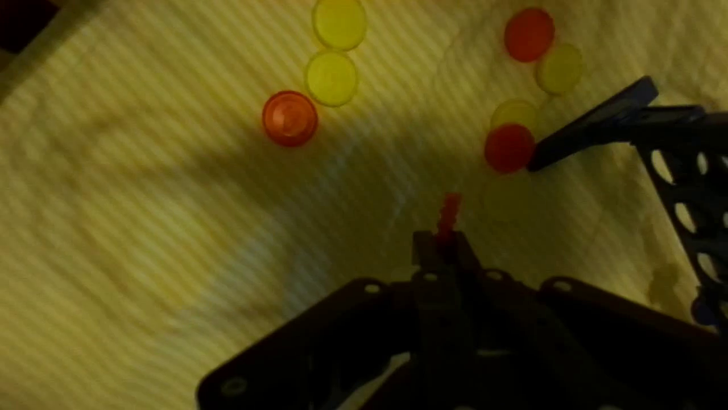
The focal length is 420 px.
Q1. Give me the depth of pixel x=209, y=298.
(A) 4.6 in (B) 10.1 in (C) 2.1 in
A1. (B) 10.1 in

Q2. Give me the depth of pixel x=301, y=294.
(A) 41.8 in (B) 20.9 in (C) 5.2 in (D) 10.5 in
A2. (D) 10.5 in

Q3. Give me the depth of pixel x=700, y=218.
(A) 5.7 in (B) 9.3 in
A3. (B) 9.3 in

